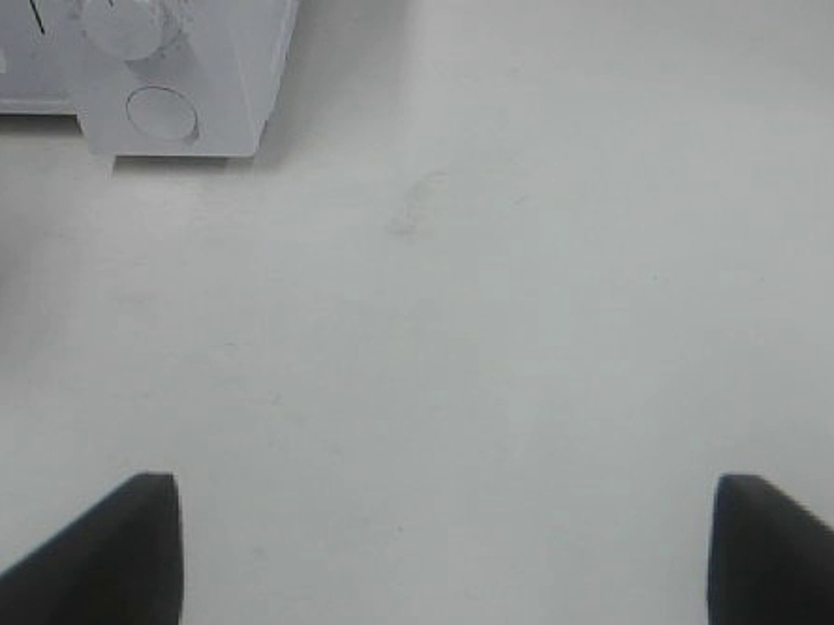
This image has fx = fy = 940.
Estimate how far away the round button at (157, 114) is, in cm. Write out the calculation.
True size ≈ 3.6 cm
Endpoints: (128, 114), (196, 114)
Size in the image = 196 - 128 = 68 px
Distance from the camera = focal length × true size / size in the image = 940 × 3.6 / 68 = 49.8 cm
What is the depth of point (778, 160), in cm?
53.3
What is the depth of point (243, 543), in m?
0.379
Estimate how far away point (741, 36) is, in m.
0.616
